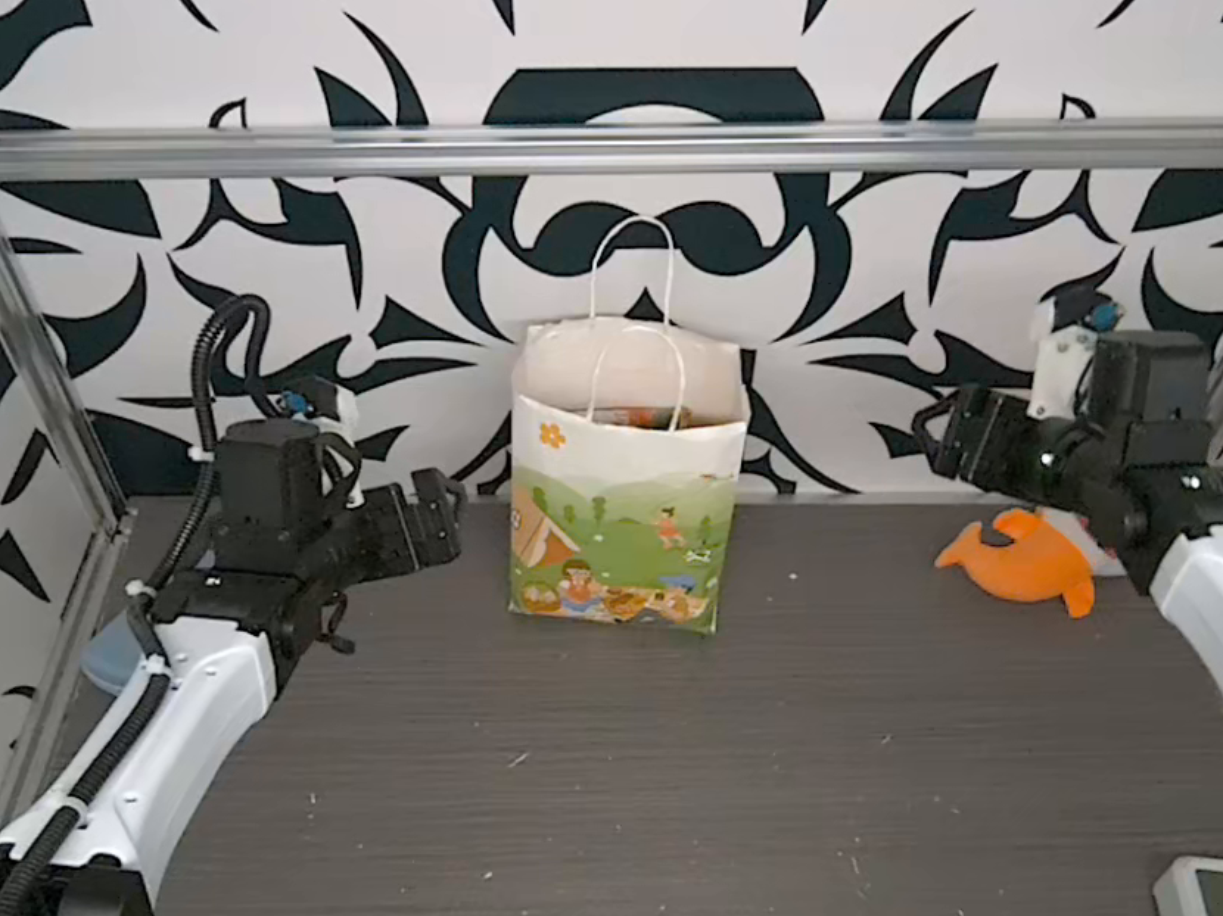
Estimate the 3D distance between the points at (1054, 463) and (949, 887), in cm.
39.7
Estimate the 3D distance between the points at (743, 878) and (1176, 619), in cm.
44.4
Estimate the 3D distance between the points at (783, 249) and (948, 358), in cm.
22.5
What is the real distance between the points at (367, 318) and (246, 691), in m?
0.61
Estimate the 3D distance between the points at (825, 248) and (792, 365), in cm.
13.7
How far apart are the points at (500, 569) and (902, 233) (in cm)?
49.2
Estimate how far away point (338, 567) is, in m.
0.74
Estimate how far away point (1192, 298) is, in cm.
108.8
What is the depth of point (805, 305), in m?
1.10
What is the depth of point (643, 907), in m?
0.94
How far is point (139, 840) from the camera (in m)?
0.49
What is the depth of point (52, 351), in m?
1.11
